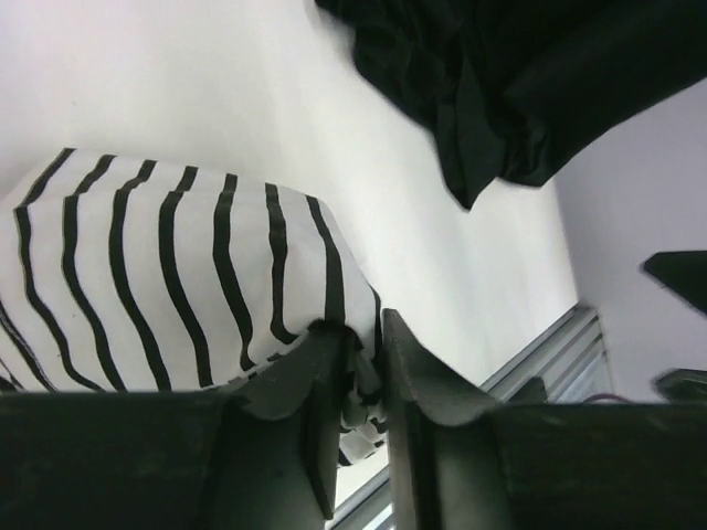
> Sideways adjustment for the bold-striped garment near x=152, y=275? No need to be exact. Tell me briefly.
Estimate: 9 cm left.
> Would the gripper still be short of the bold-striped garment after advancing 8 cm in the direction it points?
no
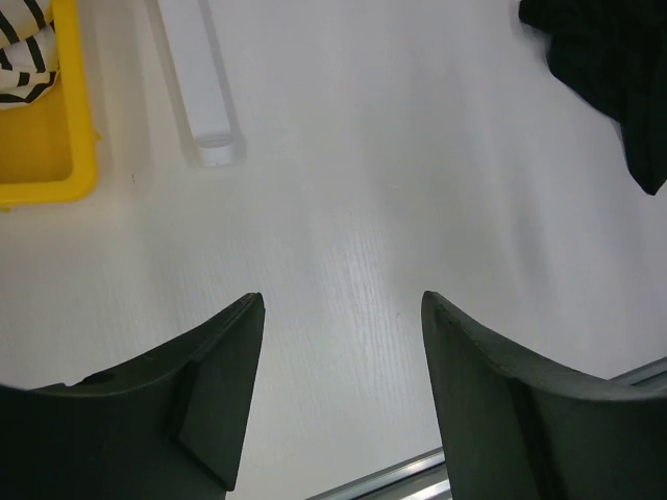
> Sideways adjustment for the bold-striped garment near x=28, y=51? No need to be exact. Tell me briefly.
Estimate: 20 cm left.
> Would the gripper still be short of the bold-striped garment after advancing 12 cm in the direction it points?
yes
